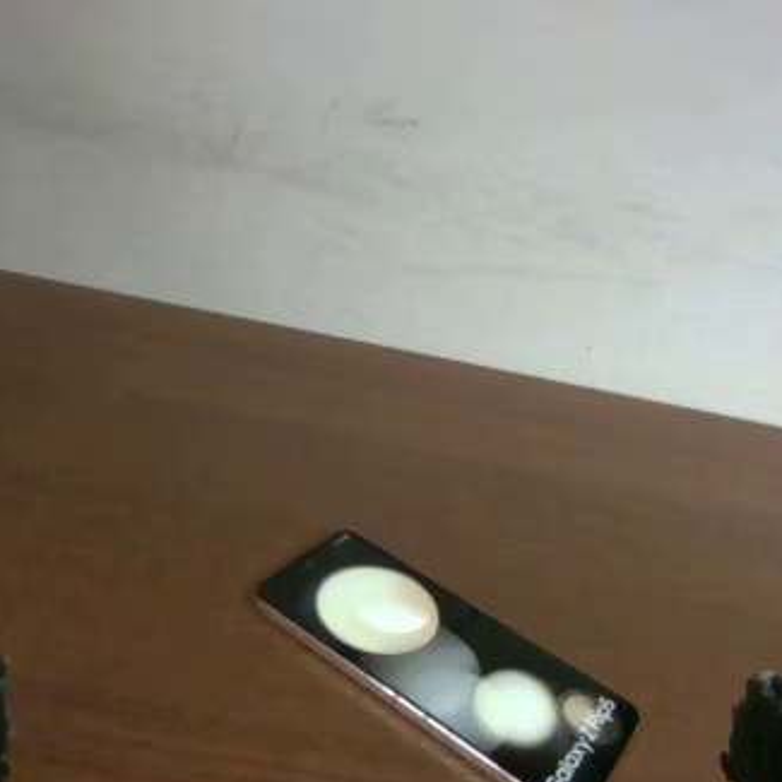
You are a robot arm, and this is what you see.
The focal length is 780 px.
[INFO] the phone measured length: 16.2 centimetres
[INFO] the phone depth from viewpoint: 31.3 centimetres
